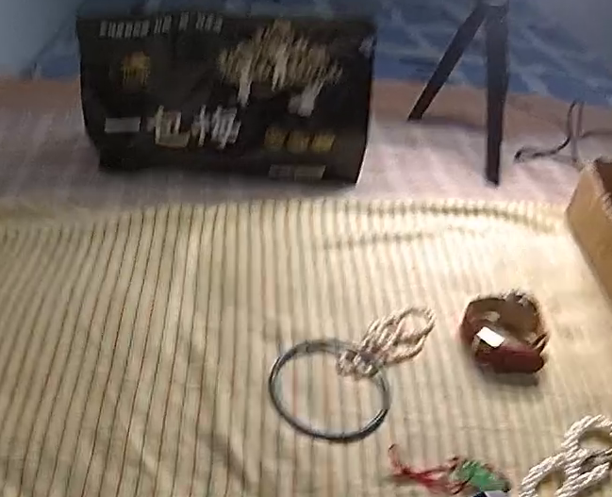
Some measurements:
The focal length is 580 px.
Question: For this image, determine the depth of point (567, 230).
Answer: 48.8 centimetres.

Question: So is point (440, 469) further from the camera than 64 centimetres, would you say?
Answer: Nope.

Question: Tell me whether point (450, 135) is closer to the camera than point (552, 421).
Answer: Nope.

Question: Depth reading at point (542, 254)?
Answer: 45.8 centimetres.

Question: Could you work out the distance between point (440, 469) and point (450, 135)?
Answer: 40.1 centimetres.

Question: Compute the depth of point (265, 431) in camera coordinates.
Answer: 30.5 centimetres.

